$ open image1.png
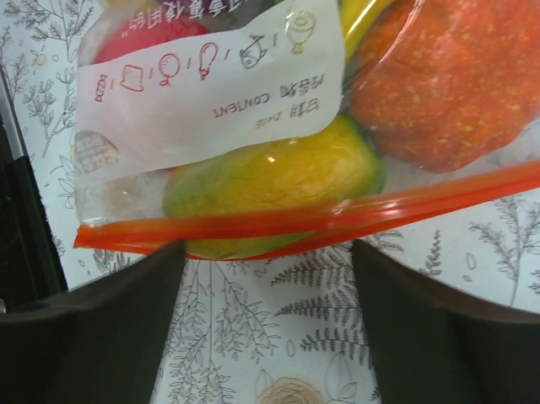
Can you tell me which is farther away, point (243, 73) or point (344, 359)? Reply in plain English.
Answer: The farther one is point (344, 359).
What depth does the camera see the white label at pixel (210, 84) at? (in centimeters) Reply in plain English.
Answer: Somewhere near 12.1 cm.
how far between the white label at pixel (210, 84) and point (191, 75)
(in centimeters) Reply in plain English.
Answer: 0.8 cm
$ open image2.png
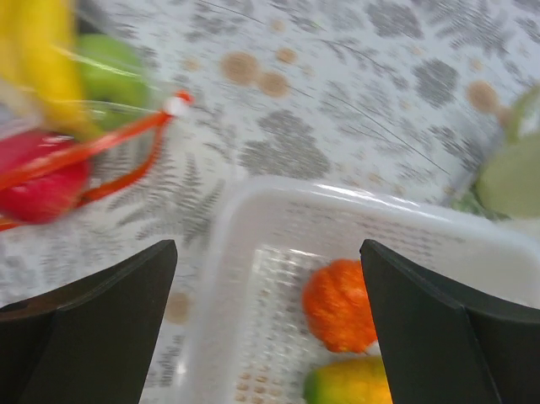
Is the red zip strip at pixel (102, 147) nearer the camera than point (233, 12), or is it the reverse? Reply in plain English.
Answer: The nearer one is the red zip strip at pixel (102, 147).
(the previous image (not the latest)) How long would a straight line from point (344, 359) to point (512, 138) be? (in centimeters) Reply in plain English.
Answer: I'd say 13.6 cm.
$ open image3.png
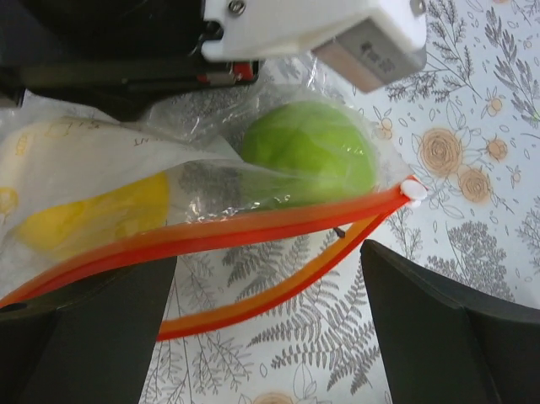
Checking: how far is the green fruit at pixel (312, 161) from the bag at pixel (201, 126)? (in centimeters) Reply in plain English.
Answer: It's about 9.3 cm.
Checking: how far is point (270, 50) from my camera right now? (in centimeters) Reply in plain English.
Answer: Somewhere near 9.6 cm.
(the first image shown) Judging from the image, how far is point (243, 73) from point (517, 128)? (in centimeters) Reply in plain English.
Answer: Approximately 11.4 cm.
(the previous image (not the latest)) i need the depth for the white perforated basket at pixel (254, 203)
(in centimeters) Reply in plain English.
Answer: Roughly 24.8 cm.
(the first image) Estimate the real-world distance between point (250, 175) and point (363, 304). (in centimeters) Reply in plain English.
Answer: Roughly 6.7 cm in a straight line.
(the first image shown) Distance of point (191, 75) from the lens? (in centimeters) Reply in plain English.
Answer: I'd say 12.1 cm.
